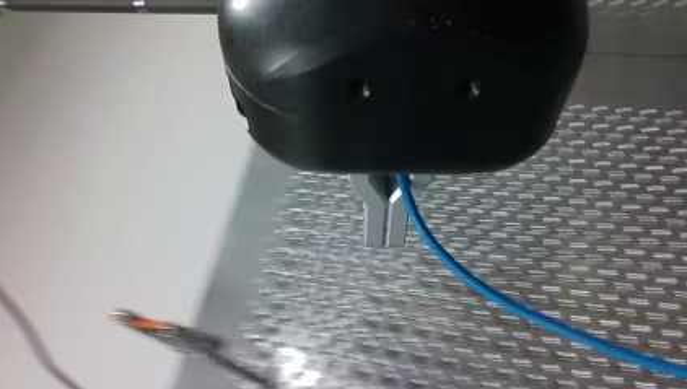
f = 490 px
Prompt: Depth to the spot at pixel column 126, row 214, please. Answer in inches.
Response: roughly 20.1 inches

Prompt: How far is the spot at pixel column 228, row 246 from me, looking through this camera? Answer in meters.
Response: roughly 0.451 meters

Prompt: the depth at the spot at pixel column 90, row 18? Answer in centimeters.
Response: roughly 70.0 centimeters

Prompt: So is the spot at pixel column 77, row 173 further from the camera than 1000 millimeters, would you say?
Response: no

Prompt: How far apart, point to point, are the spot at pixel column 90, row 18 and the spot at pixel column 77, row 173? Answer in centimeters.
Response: roughly 27.0 centimeters

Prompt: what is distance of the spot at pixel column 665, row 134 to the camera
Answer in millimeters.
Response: roughly 424 millimeters

